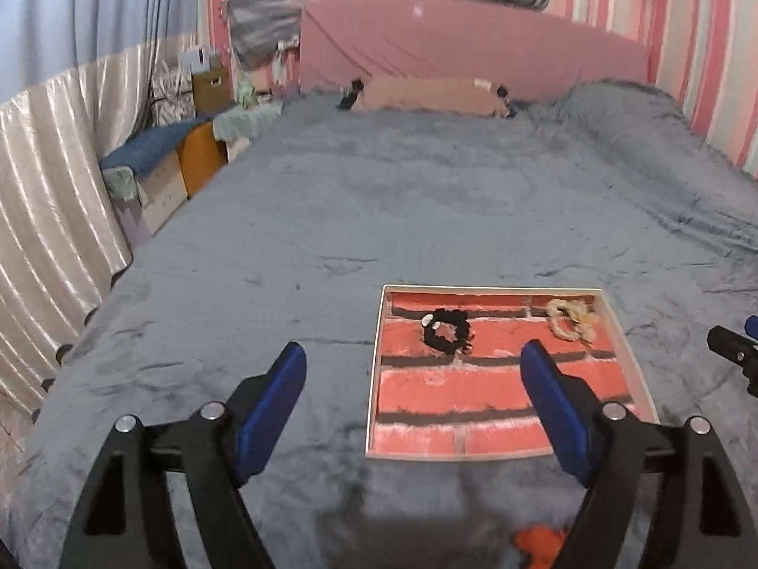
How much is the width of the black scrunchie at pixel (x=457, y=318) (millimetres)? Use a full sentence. The breadth of the black scrunchie at pixel (x=457, y=318) is about 61 millimetres.
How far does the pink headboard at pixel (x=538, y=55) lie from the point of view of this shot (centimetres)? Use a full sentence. The z-distance from the camera to the pink headboard at pixel (x=538, y=55) is 145.5 centimetres.
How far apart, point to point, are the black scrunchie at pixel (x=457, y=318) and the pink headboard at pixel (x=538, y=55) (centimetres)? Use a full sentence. The direct distance between the black scrunchie at pixel (x=457, y=318) and the pink headboard at pixel (x=538, y=55) works out to 164.2 centimetres.
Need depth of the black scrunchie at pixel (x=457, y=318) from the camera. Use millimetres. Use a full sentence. The distance from the camera to the black scrunchie at pixel (x=457, y=318) is 438 millimetres.
